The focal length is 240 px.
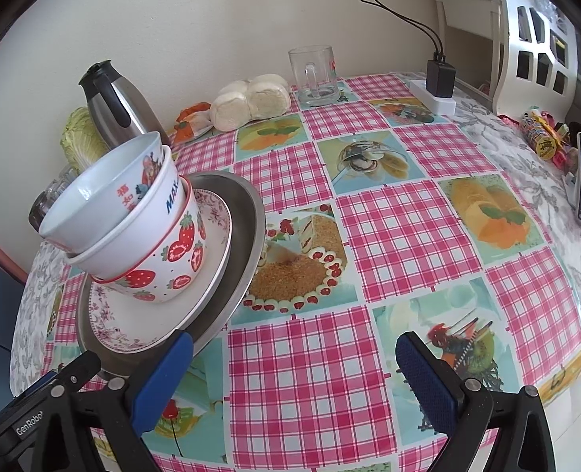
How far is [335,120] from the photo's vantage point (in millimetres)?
354

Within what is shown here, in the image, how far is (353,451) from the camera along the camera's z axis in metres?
0.115

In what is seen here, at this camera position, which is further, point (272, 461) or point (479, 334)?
point (479, 334)

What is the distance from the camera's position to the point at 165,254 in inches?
5.66

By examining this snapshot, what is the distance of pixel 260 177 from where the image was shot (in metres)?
0.309

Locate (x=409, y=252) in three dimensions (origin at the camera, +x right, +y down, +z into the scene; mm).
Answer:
(107, 13, 201)

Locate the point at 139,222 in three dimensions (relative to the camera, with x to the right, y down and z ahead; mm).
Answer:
(-87, -10, 120)

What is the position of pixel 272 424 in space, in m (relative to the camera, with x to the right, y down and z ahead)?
(-0.014, 0.137, 0.138)

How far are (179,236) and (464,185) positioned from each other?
0.298m

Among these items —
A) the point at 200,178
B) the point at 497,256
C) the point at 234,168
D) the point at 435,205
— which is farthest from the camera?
the point at 234,168

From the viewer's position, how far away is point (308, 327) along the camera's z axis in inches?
7.25

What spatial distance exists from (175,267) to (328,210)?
0.525ft

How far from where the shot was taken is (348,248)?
219 millimetres

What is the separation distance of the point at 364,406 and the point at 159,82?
28.47 inches

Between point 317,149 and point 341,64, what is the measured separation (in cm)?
37.6

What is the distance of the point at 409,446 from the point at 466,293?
132 mm

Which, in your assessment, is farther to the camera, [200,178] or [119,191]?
[200,178]

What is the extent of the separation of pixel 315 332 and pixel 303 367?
30 millimetres

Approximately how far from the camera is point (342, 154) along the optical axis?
0.999 ft

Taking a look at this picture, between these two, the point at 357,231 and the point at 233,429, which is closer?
the point at 233,429

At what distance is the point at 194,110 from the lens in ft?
1.547

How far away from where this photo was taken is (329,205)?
256mm

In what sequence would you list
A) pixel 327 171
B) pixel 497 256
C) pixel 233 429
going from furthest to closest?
1. pixel 327 171
2. pixel 497 256
3. pixel 233 429
